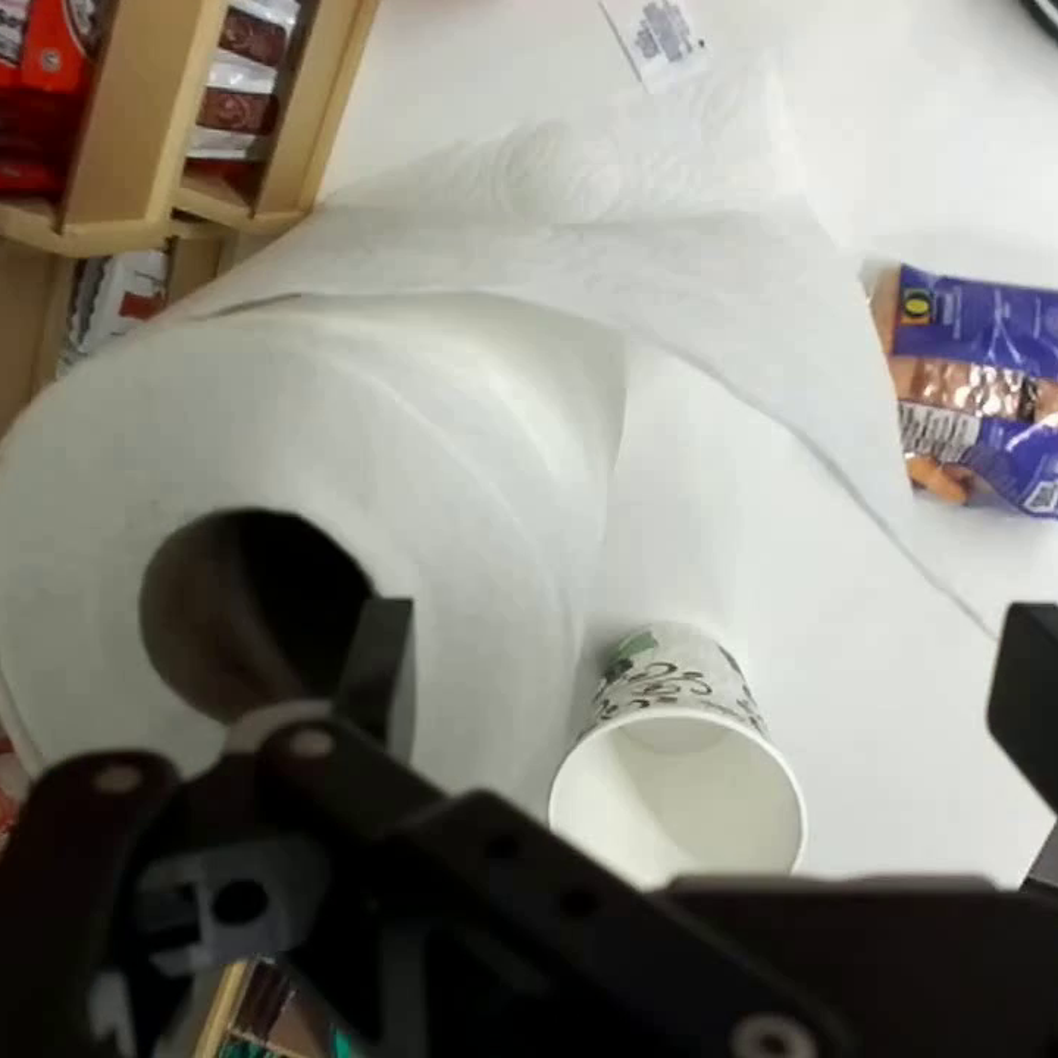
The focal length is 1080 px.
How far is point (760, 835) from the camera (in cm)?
38.8
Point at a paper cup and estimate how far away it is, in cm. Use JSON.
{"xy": [672, 779], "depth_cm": 45.9}
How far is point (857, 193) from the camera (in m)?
0.41
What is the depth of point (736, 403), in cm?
43.6
